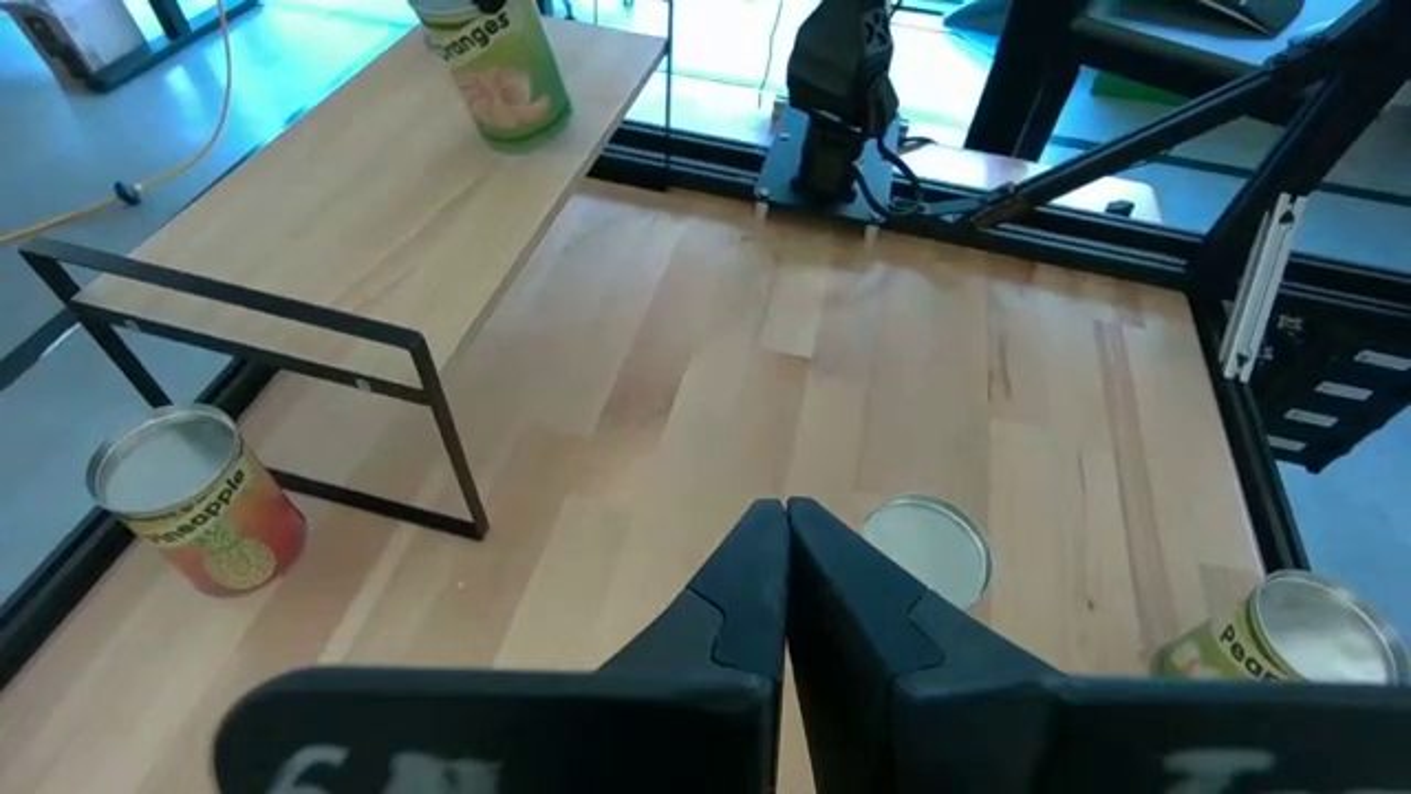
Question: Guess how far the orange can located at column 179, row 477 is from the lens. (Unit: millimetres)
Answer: 357

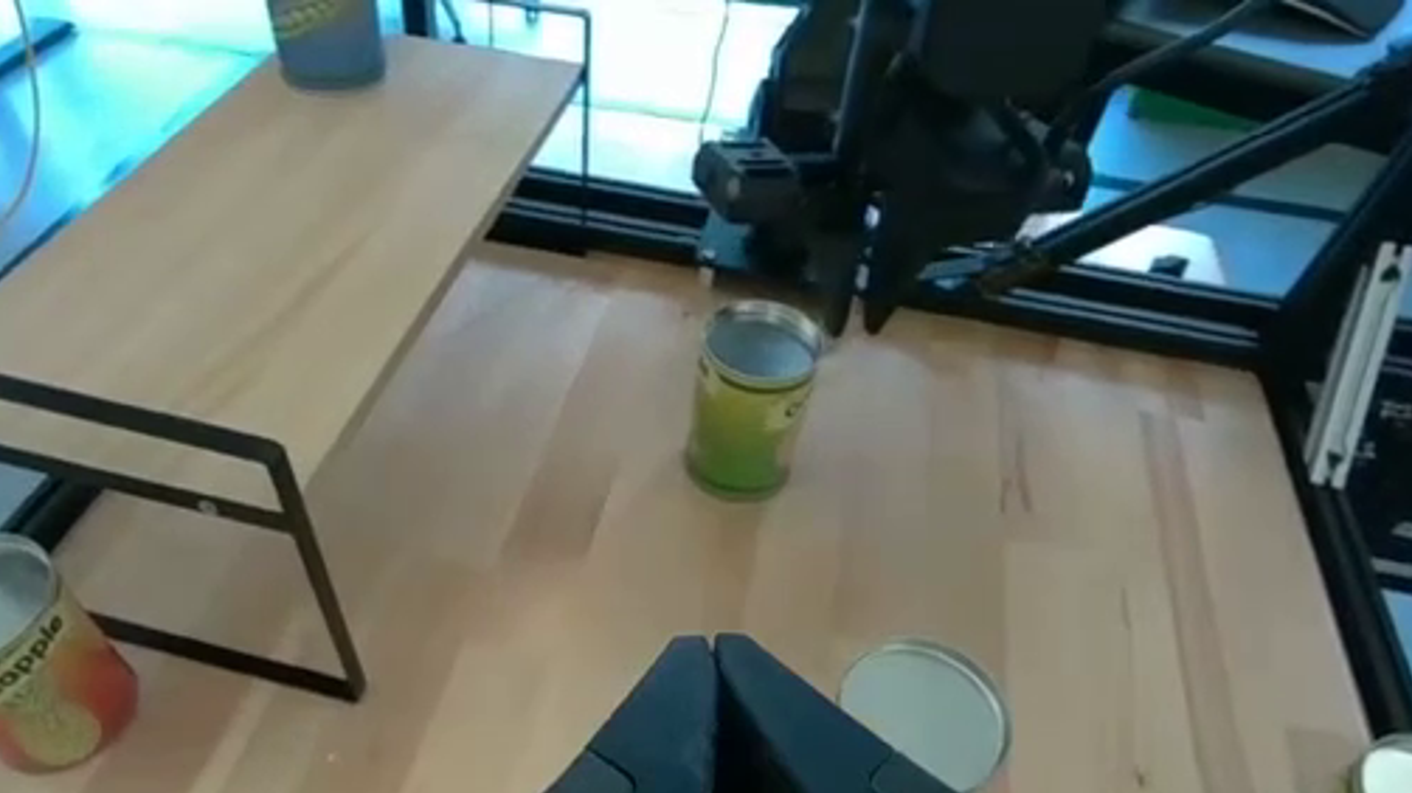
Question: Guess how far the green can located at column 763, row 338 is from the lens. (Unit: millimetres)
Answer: 496

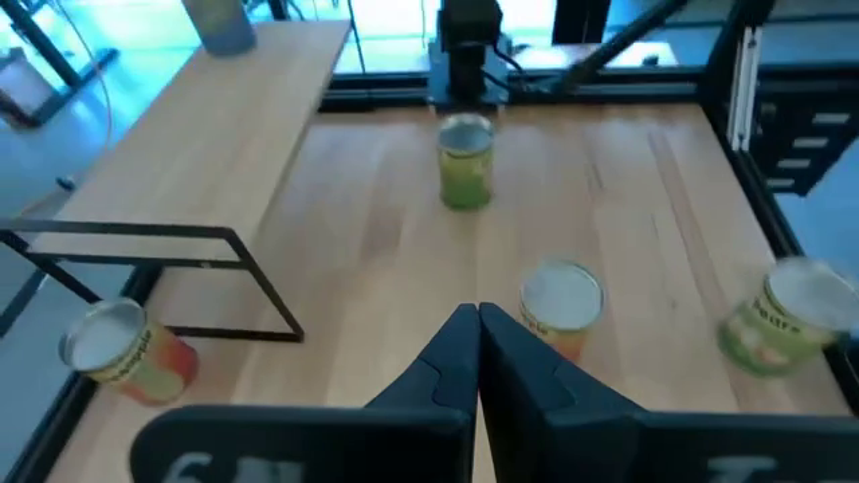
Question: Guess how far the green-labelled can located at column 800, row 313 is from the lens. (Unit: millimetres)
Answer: 331

